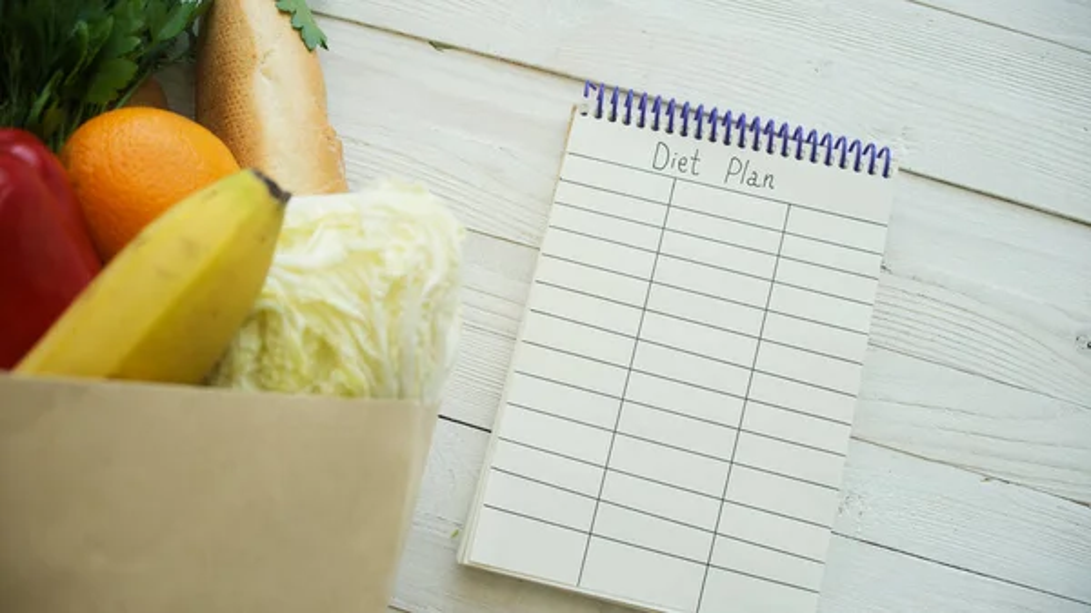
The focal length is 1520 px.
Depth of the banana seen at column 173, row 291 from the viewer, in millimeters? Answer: 552 mm, roughly.
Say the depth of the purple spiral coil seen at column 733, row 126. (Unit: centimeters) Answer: The purple spiral coil seen at column 733, row 126 sits about 80.5 cm away.
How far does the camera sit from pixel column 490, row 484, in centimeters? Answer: 76.8 cm.
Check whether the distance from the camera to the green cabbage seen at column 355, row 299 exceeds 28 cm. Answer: Yes.
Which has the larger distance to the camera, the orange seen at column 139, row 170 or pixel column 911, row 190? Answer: I think pixel column 911, row 190.
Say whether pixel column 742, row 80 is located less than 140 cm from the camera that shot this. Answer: Yes.
